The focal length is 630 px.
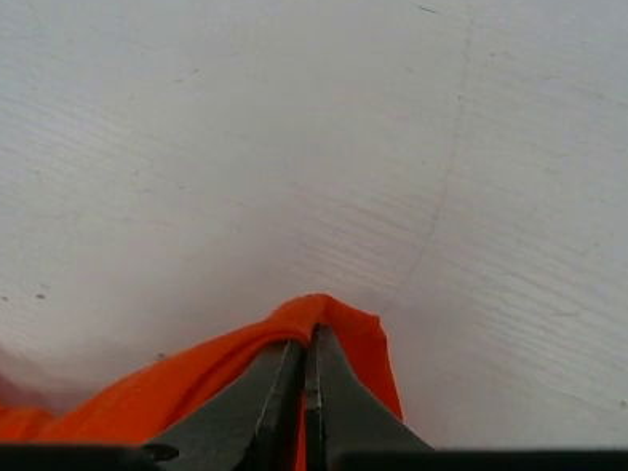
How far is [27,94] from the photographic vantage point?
246 mm

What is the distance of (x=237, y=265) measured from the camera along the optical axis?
228mm

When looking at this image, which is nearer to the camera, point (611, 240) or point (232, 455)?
point (232, 455)

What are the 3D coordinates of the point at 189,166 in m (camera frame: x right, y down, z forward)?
(-0.046, -0.025, 0.233)

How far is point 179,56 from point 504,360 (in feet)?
0.524

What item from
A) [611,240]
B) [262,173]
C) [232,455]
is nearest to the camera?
[232,455]

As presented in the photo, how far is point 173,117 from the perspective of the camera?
0.771ft

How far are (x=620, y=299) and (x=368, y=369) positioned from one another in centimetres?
8.8

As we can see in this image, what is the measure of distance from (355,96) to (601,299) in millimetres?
109

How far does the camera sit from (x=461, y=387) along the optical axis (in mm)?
212

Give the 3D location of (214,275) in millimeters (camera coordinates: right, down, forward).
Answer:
(-36, 15, 229)

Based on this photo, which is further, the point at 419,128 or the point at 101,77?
the point at 101,77

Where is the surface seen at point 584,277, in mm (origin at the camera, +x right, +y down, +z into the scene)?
(91, 14, 207)

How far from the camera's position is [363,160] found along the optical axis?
22.2 cm

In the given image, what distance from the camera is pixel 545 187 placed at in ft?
0.690

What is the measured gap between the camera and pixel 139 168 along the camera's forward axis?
0.236 metres

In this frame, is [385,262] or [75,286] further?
[75,286]

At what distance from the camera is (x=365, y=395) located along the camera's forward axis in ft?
0.319

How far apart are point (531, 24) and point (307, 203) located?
98mm

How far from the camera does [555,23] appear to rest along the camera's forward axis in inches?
8.36

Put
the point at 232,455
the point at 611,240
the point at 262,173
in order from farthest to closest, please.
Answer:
the point at 262,173 > the point at 611,240 > the point at 232,455

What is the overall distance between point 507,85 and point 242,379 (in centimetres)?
15.4

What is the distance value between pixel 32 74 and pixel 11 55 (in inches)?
0.47
